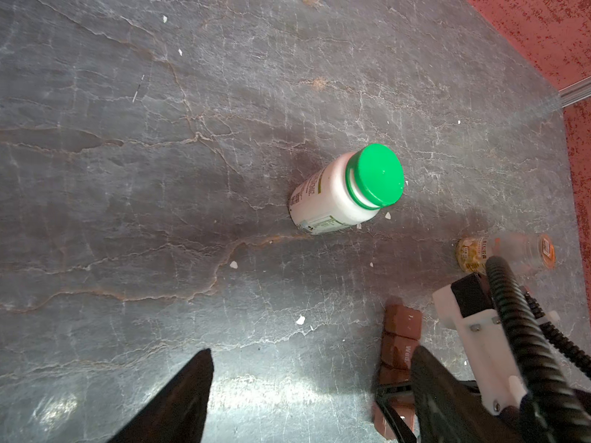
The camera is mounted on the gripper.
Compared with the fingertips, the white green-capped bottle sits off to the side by 0.9 inches to the right.
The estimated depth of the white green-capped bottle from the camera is 6.9 inches.
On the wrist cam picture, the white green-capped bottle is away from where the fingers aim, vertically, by 0.9 inches up.
